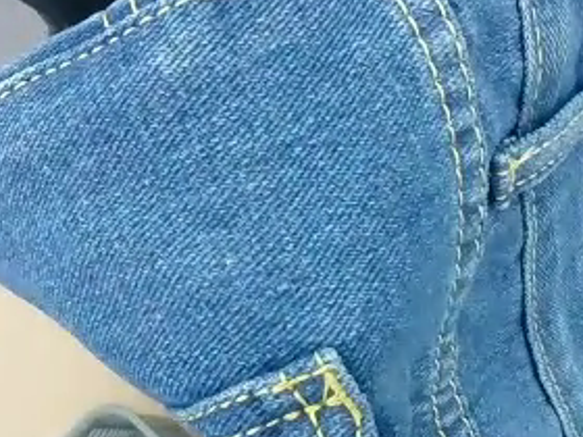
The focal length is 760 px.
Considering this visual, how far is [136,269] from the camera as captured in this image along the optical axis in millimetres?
101

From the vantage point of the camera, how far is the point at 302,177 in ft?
0.32

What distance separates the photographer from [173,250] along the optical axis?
100mm

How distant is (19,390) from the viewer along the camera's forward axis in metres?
0.56

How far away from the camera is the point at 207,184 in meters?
0.10

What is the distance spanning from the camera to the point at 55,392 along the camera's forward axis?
0.56 m

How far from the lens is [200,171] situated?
0.319ft

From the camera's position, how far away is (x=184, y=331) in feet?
0.34

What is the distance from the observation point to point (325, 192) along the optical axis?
0.10 m
